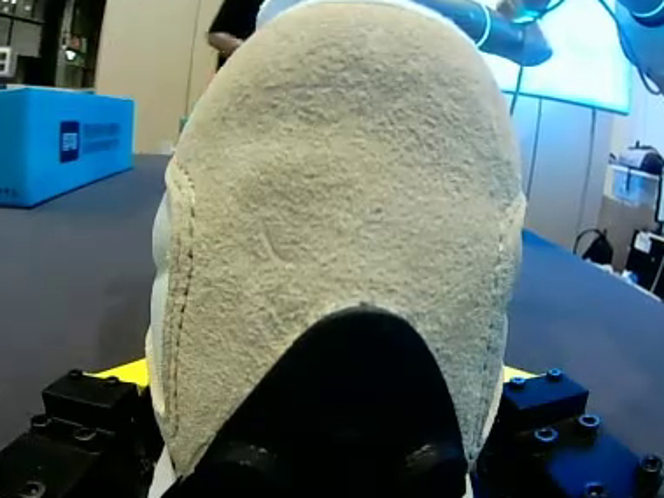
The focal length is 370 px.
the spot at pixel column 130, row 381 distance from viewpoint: 7.9 cm.
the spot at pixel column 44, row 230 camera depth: 27.2 cm.
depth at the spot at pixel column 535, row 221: 233.0 cm.
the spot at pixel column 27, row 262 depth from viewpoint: 20.6 cm.
